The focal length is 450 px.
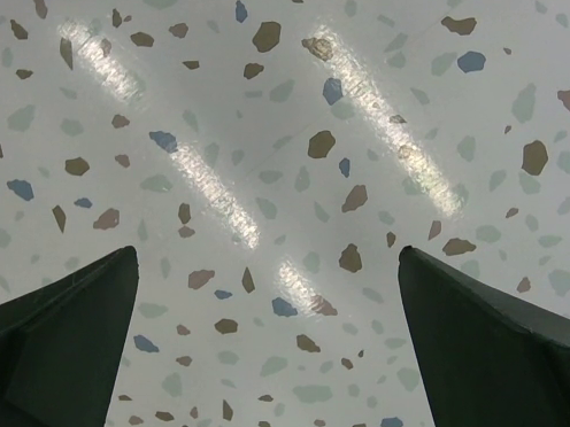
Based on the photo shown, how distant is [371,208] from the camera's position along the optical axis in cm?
28.7

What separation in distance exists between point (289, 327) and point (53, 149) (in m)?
0.19

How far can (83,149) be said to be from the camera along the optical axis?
0.28 m

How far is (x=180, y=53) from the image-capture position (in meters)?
0.26

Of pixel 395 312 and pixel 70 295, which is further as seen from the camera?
pixel 395 312

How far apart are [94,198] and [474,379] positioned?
0.26 meters

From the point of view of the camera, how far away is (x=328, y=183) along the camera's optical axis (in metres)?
0.28

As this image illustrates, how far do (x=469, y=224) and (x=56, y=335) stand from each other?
25.7 cm

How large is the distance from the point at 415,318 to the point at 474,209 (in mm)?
173

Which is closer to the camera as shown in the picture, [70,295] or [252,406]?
[70,295]

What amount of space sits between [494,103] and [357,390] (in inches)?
8.35

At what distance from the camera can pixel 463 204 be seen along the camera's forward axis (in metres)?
0.28

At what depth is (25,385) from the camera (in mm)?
81

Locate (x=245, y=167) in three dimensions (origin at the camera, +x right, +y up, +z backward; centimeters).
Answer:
(-2.5, 2.9, -28.2)

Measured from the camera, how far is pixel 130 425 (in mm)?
338

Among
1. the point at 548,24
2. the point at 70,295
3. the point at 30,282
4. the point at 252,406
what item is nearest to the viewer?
the point at 70,295

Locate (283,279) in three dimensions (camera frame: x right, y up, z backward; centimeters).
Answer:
(-0.1, -4.4, -30.2)

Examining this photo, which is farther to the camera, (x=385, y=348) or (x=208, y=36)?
(x=385, y=348)

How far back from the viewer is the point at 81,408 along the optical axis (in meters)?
0.10

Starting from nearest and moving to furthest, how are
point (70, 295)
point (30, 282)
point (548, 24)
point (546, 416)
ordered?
point (546, 416) → point (70, 295) → point (548, 24) → point (30, 282)

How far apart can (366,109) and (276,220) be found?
0.290 ft

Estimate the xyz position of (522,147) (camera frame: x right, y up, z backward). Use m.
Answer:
(0.143, 0.040, -0.275)

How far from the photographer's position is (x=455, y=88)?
266 mm
